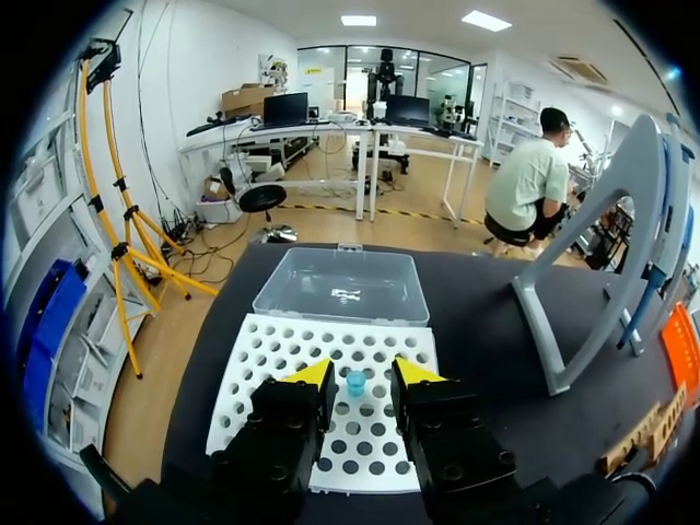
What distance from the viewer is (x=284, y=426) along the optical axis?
66 mm

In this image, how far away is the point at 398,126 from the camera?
1365 millimetres

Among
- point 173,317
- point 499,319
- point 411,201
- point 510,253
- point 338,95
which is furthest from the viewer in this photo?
point 338,95

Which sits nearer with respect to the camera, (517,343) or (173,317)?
(517,343)

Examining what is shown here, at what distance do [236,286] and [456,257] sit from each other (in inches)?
11.51

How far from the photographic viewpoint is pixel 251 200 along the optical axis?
1.273 metres

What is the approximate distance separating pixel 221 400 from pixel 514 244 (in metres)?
1.405

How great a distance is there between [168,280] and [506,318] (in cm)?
185.3

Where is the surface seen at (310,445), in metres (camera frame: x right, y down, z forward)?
(-0.017, 0.058, 0.061)

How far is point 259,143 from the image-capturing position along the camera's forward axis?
91.33 inches

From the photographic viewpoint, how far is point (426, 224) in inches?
70.84

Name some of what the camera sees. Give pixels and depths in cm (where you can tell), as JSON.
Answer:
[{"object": "white perforated tip tray", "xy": [273, 362], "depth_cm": 12.5}, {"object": "clear lidded case", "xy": [341, 287]}]

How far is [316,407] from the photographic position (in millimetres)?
73

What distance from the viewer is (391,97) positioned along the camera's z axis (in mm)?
1444

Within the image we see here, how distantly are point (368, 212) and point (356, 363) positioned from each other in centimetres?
185.4

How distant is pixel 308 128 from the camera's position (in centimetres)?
124.9

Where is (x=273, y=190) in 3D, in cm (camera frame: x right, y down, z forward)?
(-56.9, -54.1, 137.0)

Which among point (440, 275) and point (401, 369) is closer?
point (401, 369)
